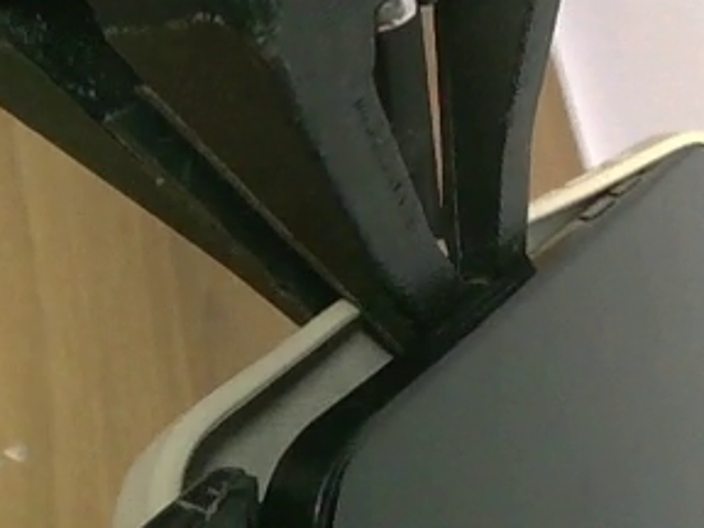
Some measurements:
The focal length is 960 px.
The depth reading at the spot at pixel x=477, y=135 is 12.6 cm.
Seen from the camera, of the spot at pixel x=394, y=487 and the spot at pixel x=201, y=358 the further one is the spot at pixel x=201, y=358.
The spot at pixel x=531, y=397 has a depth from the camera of 12.2 cm.
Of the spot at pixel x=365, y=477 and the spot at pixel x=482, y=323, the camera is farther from the spot at pixel x=482, y=323.
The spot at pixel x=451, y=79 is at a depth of 12.5 cm.
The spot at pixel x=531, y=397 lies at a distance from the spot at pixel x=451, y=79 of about 4.3 cm.
